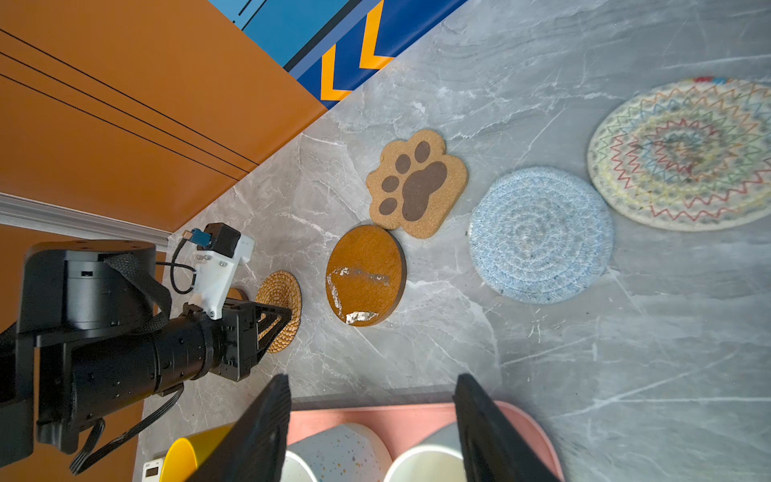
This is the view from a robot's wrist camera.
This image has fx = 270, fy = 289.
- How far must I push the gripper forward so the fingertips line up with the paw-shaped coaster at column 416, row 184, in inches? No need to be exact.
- 9 in
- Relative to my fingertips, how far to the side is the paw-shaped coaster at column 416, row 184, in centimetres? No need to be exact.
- 5 cm right
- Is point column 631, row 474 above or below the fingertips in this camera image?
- Below
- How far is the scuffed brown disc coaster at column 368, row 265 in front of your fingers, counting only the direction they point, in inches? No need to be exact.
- 8 in
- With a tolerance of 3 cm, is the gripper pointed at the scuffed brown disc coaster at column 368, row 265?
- No
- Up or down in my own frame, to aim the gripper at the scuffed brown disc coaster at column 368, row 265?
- Down
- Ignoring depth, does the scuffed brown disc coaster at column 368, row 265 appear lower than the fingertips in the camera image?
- No
